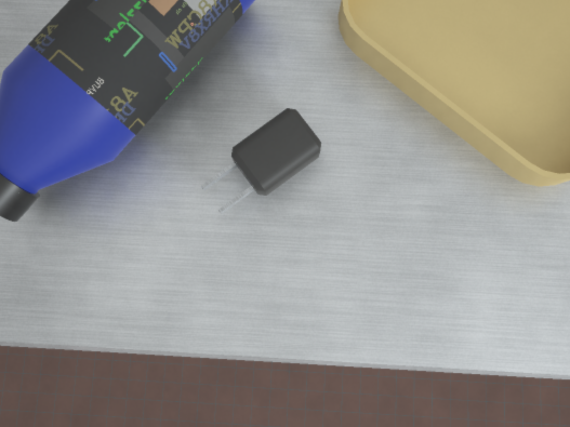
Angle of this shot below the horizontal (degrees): 84 degrees
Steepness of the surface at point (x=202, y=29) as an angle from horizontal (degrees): 65 degrees
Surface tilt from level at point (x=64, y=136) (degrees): 46 degrees
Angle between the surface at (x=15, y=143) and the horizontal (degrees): 28 degrees
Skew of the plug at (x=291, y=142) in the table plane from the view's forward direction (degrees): 52 degrees
